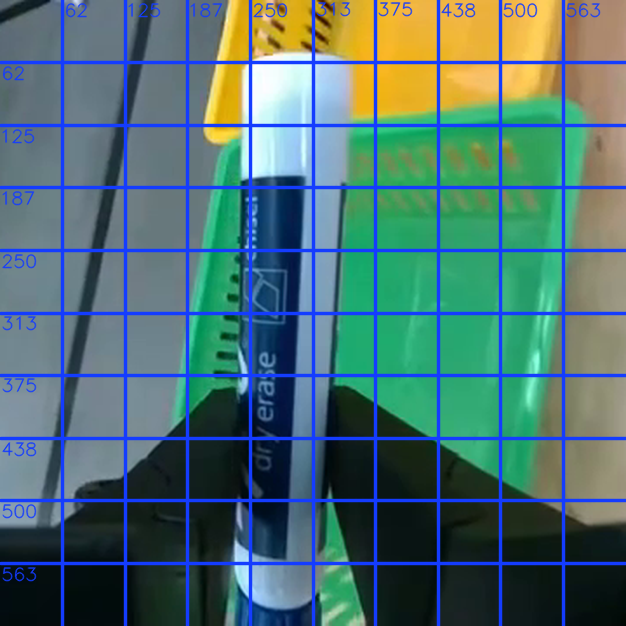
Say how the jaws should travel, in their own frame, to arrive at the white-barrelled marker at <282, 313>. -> The fingertips need to go 0.3 centimetres left, 2.7 centimetres up and 1.5 centimetres back.
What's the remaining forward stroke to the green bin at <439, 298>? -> 8.9 centimetres forward.
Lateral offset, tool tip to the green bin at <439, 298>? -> Around 6.0 centimetres right.
